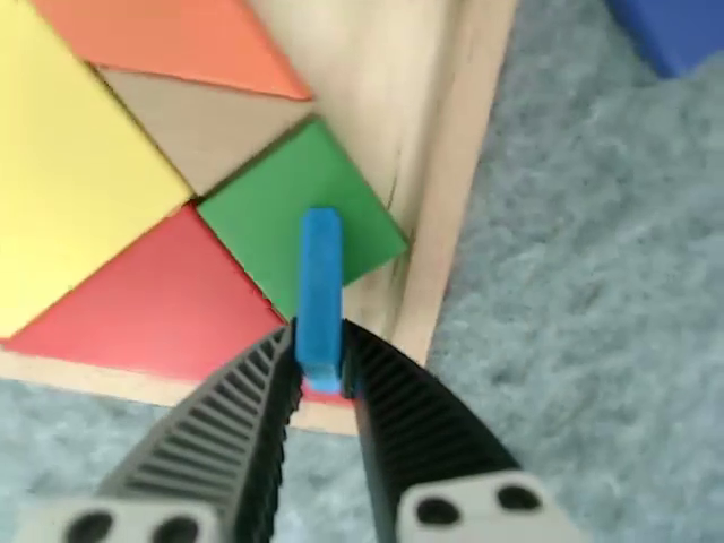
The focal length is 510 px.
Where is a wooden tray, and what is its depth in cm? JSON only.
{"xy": [401, 72], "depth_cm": 11.0}
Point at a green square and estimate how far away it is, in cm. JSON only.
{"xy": [255, 214], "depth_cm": 11.4}
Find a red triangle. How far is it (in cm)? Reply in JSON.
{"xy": [172, 308], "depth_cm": 12.8}
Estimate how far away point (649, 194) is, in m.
0.118
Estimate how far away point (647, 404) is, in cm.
14.1
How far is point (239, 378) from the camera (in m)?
0.099
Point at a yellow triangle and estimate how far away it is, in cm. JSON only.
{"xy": [86, 183], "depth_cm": 11.6}
